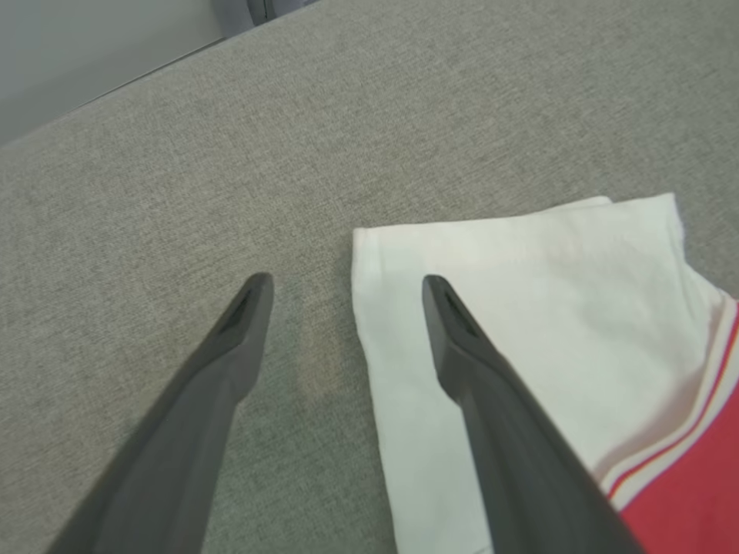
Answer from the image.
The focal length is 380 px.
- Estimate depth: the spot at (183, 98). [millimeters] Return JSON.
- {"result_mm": 156}
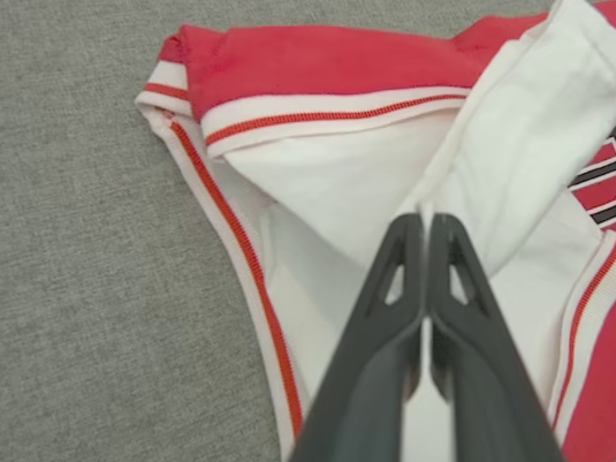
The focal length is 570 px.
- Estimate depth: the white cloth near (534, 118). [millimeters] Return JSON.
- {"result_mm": 147}
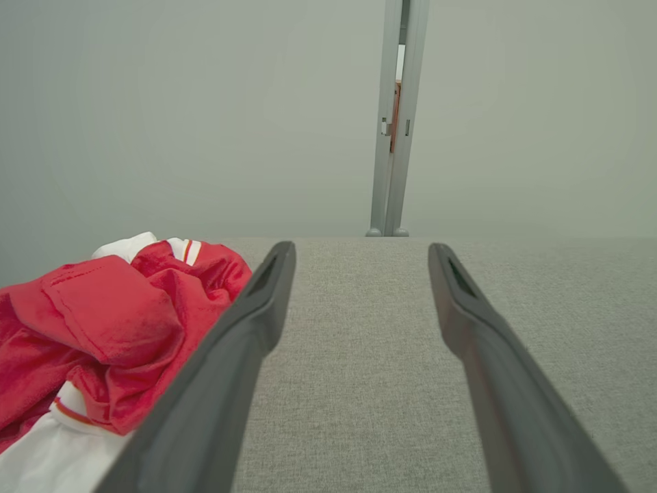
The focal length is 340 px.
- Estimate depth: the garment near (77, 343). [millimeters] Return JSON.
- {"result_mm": 196}
